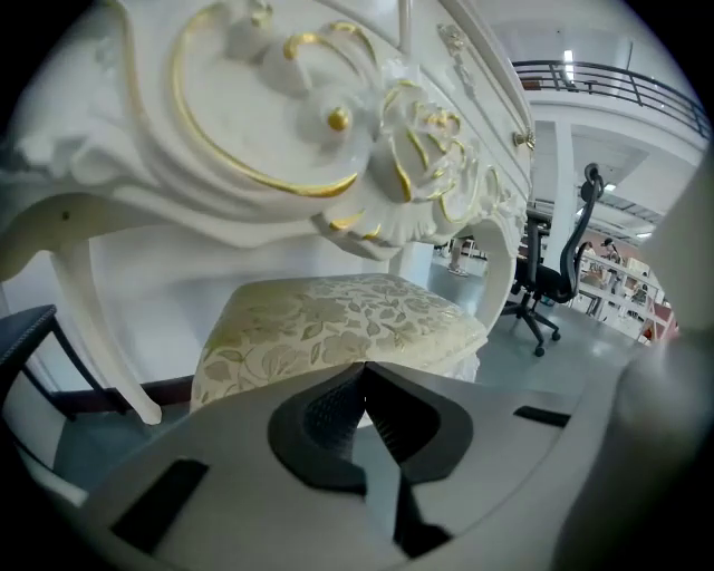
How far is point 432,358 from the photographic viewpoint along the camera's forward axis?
0.159 meters

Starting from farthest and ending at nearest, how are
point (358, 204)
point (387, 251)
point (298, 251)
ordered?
1. point (298, 251)
2. point (387, 251)
3. point (358, 204)

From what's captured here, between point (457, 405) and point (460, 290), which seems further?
point (460, 290)

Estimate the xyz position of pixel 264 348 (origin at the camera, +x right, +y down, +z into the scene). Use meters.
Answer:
(-0.072, 0.050, 0.115)

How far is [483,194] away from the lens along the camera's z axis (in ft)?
0.323

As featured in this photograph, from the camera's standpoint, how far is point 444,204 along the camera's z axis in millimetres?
67

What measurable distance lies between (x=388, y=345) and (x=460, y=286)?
1.909 m

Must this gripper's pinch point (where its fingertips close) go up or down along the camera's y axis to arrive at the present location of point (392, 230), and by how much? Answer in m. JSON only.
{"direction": "up", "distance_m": 0.072}

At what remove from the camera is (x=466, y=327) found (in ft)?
0.664

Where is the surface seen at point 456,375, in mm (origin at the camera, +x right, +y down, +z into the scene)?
(146, 139, 215)

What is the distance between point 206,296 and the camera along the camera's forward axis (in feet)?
1.069

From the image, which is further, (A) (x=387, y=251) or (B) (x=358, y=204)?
(A) (x=387, y=251)

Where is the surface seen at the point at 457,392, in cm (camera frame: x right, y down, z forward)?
(4.4, 4.8, 6.1)

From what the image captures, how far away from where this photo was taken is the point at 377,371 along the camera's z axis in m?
0.090

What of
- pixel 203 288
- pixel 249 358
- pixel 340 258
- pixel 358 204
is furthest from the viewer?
pixel 340 258

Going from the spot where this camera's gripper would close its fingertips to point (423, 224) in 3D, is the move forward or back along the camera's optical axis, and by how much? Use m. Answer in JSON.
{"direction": "back", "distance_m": 0.044}

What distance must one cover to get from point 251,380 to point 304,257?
0.407 metres

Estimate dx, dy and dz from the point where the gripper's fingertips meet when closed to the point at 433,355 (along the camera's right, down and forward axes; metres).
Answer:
(0.069, 0.022, 0.051)

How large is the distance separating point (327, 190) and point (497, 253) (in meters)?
0.272

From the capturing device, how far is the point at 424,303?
0.225 metres

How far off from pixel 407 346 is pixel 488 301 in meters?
0.370

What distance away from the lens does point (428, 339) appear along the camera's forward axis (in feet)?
0.554

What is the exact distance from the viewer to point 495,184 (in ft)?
0.352

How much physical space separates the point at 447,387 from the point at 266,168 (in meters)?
0.100

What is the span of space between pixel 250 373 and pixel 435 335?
180mm

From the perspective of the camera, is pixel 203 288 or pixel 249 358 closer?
pixel 249 358

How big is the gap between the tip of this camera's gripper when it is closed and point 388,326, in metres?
0.067
